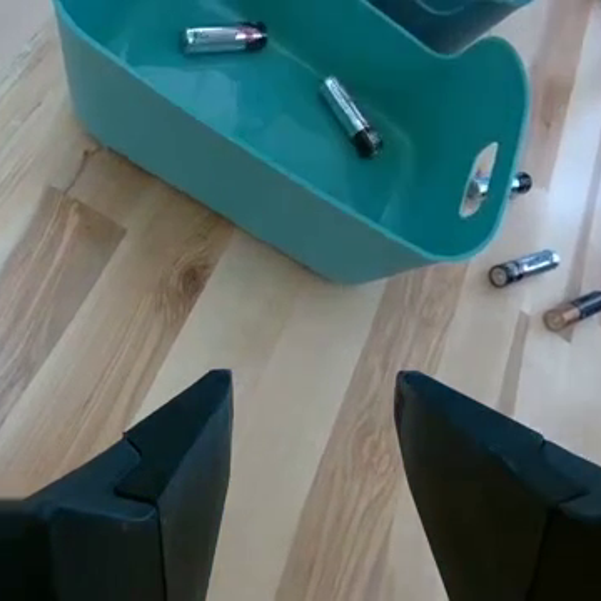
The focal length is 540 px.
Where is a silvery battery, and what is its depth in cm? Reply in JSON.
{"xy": [241, 35], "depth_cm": 30.0}
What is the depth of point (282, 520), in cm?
25.2
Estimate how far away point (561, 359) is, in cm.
35.2
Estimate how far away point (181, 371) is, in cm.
25.2
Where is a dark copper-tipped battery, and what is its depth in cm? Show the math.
Pixel: (368, 142)
Opposite edges: (322, 82), (375, 153)
Size in the image = √((375 - 322)² + (153 - 82)²) = 89 px
Actual size ≈ 5.2 cm
Distance = focal length × actual size / size in the image = 540 × 5.2 / 89 = 31.6 cm
